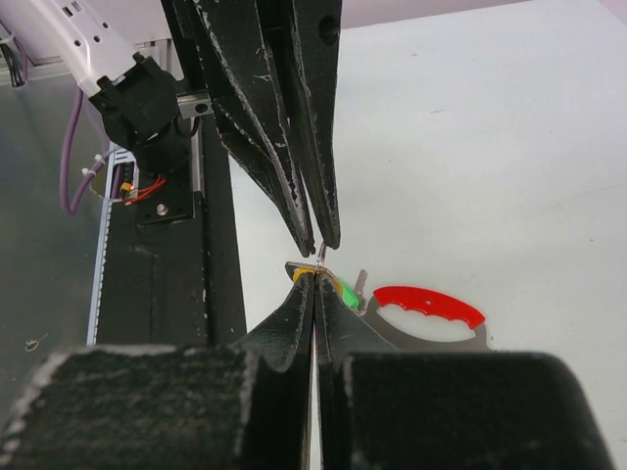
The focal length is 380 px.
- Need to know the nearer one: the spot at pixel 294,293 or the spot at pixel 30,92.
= spot at pixel 294,293
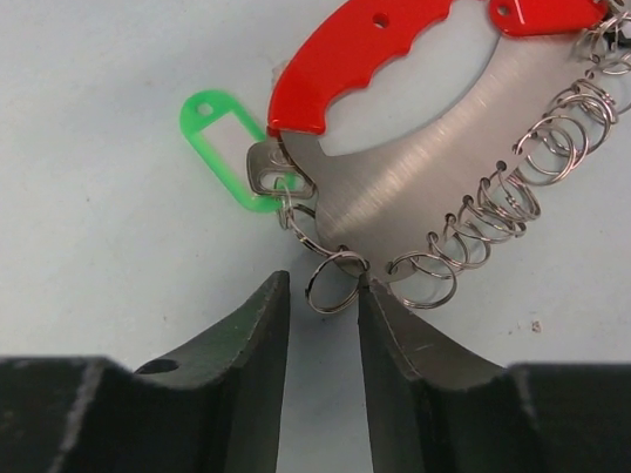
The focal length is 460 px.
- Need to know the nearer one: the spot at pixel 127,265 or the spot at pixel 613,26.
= spot at pixel 127,265
